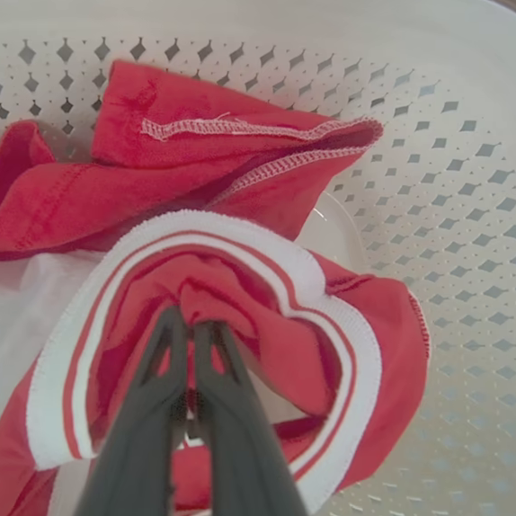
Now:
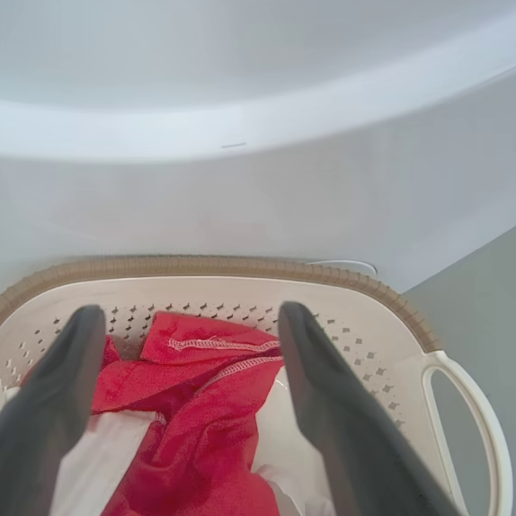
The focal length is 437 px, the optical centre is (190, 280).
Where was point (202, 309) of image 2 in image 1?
[203, 59]
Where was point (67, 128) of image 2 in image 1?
out of view
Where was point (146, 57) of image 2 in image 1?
out of view
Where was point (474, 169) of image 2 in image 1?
out of view
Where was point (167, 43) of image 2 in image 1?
out of view
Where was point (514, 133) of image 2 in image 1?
out of view
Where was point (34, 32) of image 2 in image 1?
out of view
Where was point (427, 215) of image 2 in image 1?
out of view
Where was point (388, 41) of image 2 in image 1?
out of view
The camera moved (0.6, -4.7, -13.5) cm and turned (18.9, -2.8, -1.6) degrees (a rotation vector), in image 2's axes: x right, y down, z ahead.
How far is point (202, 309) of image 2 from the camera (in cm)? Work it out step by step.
Same point in image 1: (203, 59)
Lens distortion: small
With the camera's turn undone = (203, 59) rotated by (-18.9, 2.8, 1.6) degrees = (226, 219)
Parallax in y = 219 − 309 = -90 px
Pixels from centre = 219 − 280 = -61 px
Depth = (focal length × move down − pixels from centre × move ahead) ÷ parallax = (437 × (-4.7) − (-61) × (-13.5)) ÷ (-90) = (-2053.9 − 823.5) ÷ (-90) = -2877.4 ÷ (-90) = 32.0 cm
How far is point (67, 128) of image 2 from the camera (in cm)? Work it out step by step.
Same point in image 1: out of view, so can't triangulate
Depth ≈ 19.1 cm
